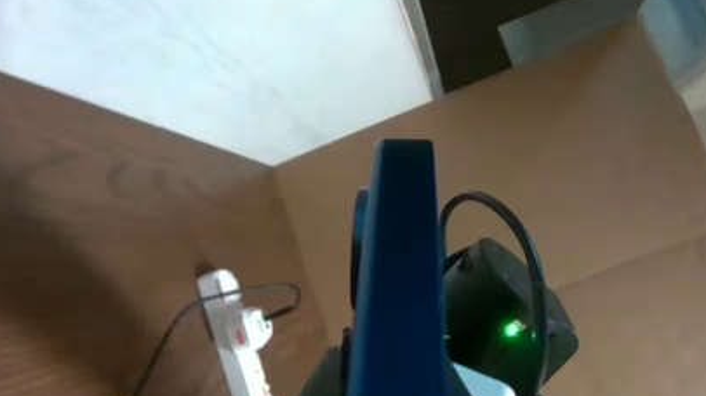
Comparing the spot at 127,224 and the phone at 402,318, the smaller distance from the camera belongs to the phone at 402,318.
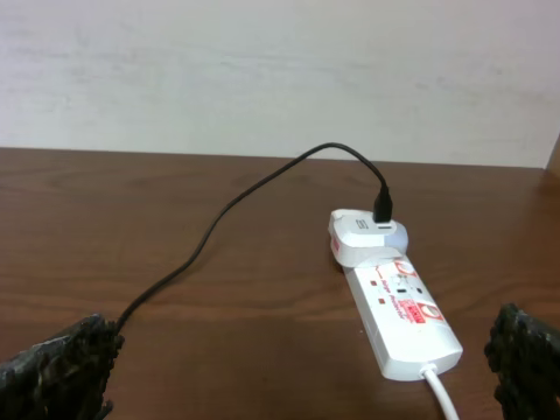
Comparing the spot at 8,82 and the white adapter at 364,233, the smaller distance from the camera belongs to the white adapter at 364,233.
